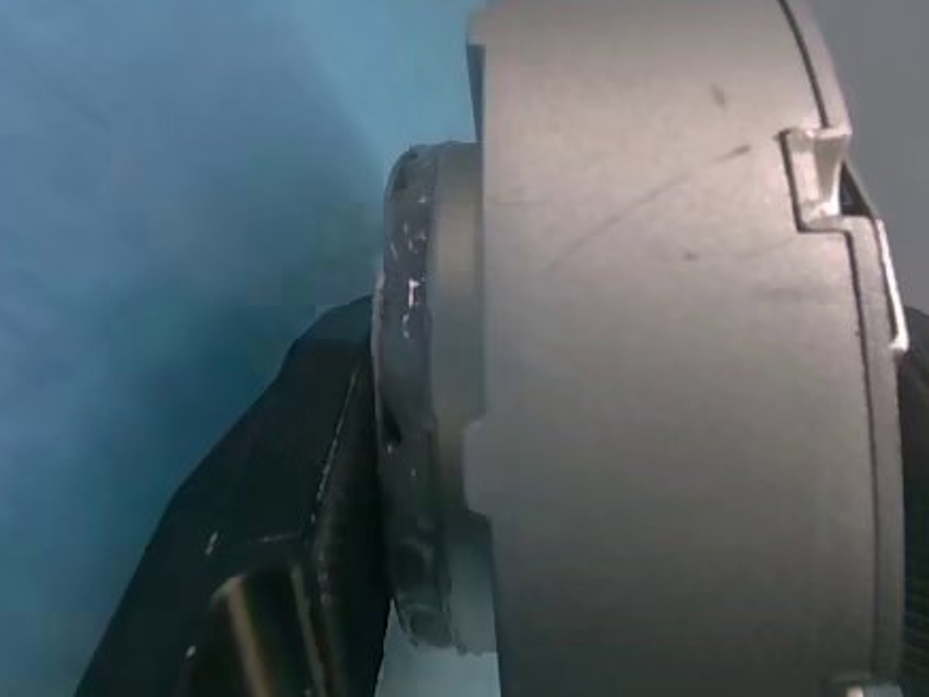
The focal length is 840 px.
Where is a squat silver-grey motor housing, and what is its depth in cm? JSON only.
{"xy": [640, 320], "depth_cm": 6.3}
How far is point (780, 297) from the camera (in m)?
0.064
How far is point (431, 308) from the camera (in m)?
0.071
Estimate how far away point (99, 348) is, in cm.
11.7
